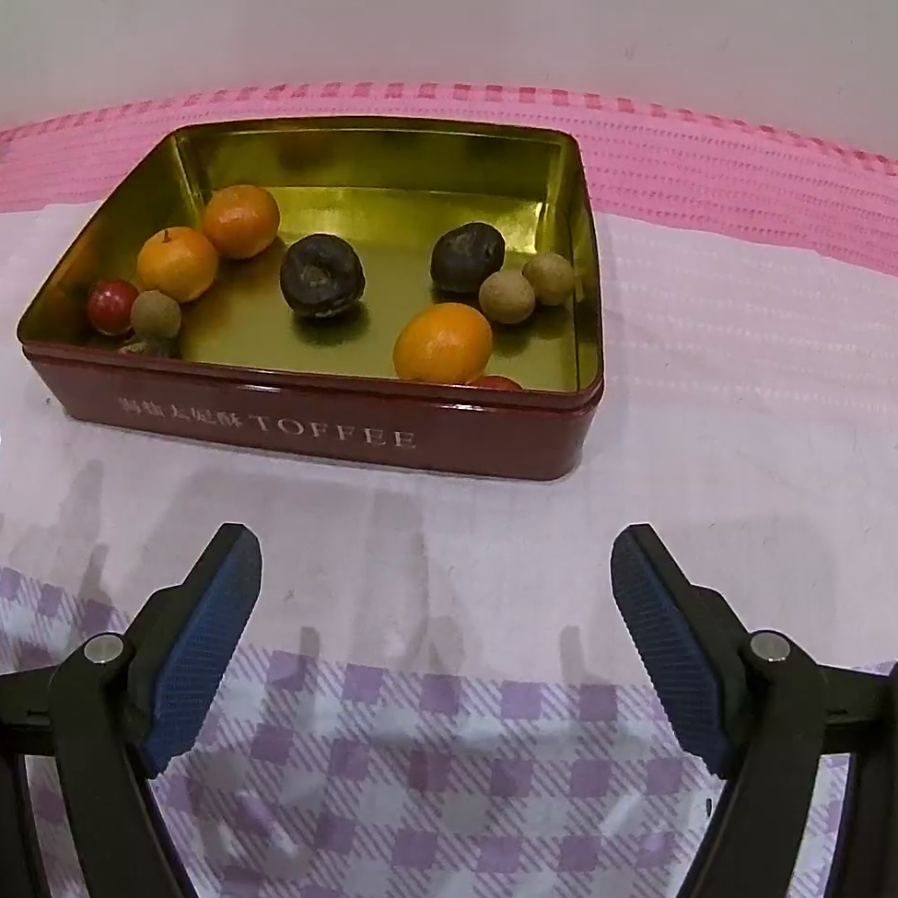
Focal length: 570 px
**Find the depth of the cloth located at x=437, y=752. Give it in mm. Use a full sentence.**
The distance from the camera to the cloth located at x=437, y=752 comes out to 150 millimeters.

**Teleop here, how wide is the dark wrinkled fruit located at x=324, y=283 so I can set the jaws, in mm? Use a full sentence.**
The estimated width of the dark wrinkled fruit located at x=324, y=283 is 38 millimeters.

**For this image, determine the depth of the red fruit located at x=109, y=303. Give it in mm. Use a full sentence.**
Relative to the camera, the red fruit located at x=109, y=303 sits at a depth of 238 millimeters.

